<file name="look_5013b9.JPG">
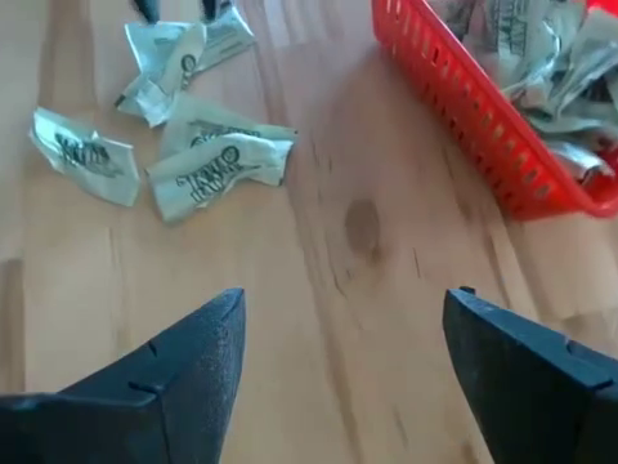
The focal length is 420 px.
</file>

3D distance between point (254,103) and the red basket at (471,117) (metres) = 0.11
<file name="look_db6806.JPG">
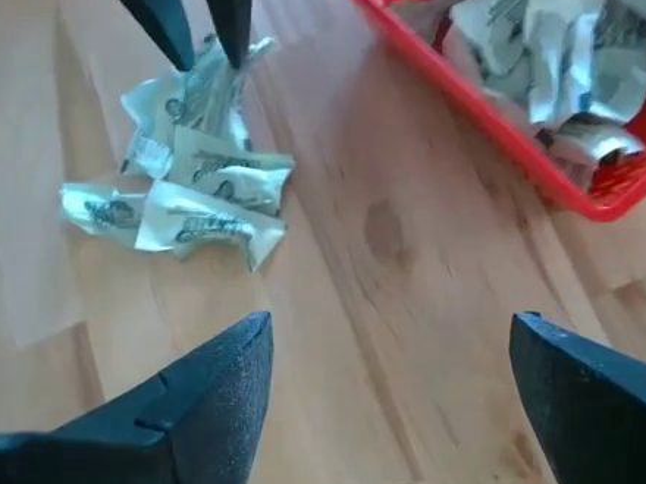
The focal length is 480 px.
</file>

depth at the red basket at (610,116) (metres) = 0.16
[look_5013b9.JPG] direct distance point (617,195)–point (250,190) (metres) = 0.15
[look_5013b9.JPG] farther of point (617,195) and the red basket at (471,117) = red basket at (471,117)
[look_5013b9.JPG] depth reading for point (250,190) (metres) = 0.20
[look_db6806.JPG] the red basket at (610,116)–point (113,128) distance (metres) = 0.24
